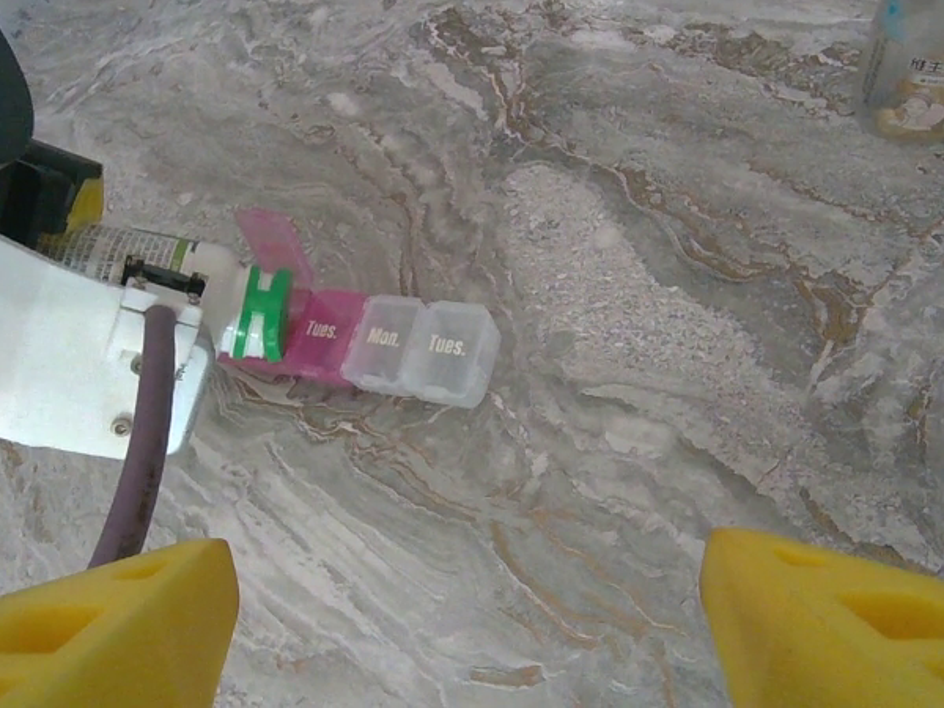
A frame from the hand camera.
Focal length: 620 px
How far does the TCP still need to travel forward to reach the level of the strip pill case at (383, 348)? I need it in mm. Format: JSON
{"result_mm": 154}
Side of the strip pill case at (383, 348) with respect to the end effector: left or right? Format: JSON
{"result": "left"}
